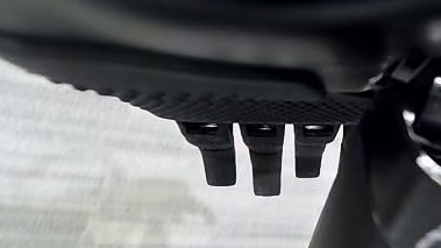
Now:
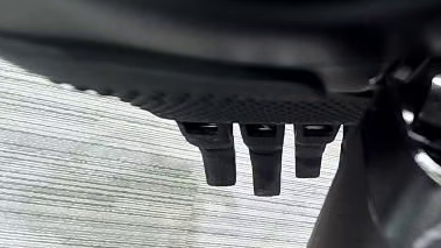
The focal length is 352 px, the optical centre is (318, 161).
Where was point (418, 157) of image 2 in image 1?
moved
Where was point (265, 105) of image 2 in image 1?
on the gripper
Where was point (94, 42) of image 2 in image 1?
on the gripper
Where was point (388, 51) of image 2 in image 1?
on the gripper
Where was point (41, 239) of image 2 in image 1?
out of view
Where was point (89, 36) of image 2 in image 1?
on the gripper
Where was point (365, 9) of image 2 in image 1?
on the gripper
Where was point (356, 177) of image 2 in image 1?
on the gripper
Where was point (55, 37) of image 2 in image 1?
on the gripper
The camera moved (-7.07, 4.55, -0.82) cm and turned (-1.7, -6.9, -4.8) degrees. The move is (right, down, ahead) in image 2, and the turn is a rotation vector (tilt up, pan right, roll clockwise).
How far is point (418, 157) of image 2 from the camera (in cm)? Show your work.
In image 1: it moved, so can't triangulate
Depth ≈ 7.0 cm
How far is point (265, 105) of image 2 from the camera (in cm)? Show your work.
In image 1: it moves with the camera, so can't triangulate
Depth ≈ 7.8 cm
